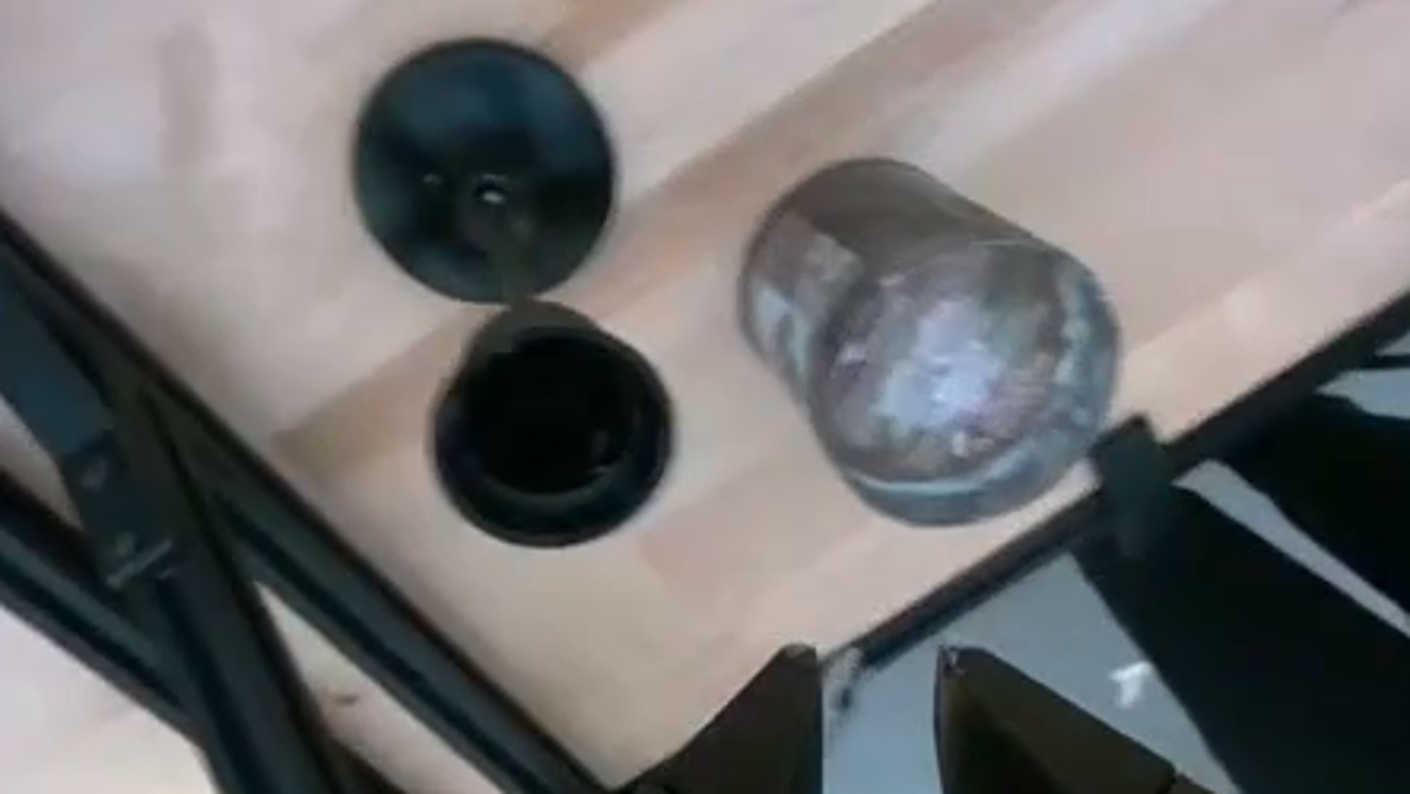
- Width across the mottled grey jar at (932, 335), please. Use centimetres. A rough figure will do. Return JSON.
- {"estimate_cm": 7}
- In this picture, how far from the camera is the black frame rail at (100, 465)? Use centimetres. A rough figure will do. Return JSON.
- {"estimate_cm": 26}
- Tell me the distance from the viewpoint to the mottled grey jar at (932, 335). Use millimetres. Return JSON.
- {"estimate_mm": 245}
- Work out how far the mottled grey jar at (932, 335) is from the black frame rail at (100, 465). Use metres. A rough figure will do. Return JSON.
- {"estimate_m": 0.21}
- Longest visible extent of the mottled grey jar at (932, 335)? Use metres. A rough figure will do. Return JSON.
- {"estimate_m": 0.11}
